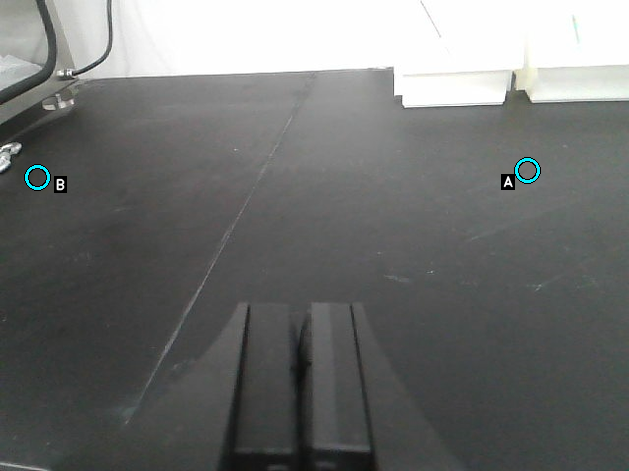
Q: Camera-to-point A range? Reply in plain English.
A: By my estimate, point A is 47.5 cm from the camera.
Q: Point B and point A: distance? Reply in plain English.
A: Going straight from point B to point A covers 54.6 cm.
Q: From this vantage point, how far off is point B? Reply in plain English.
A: The estimated depth of point B from the camera is 58.5 cm.
